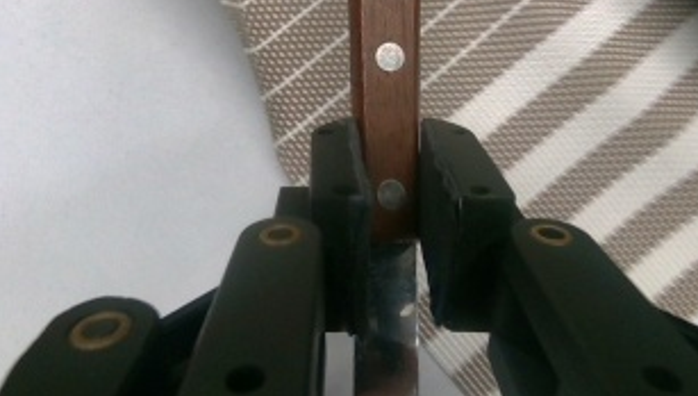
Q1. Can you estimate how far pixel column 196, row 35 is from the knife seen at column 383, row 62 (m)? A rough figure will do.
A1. 0.07 meters

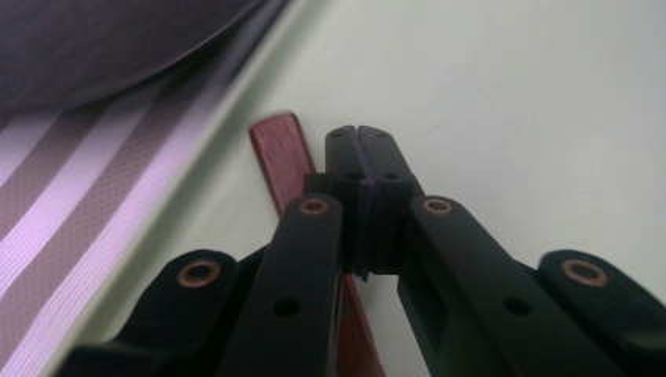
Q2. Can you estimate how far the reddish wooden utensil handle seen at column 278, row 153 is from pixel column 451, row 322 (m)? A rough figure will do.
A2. 0.07 meters

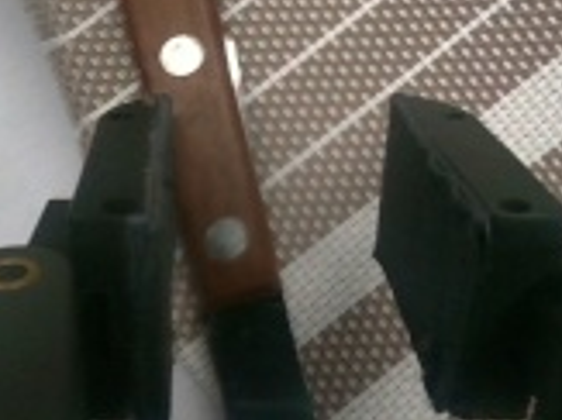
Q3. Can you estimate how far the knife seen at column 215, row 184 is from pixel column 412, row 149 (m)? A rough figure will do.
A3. 0.03 meters

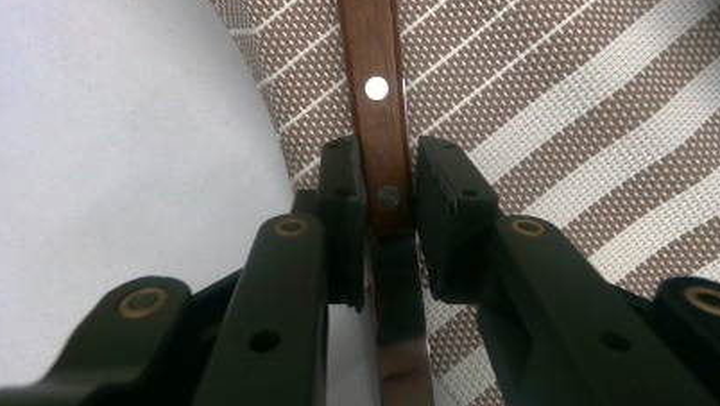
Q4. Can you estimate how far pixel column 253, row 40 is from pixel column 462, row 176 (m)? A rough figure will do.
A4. 0.07 meters

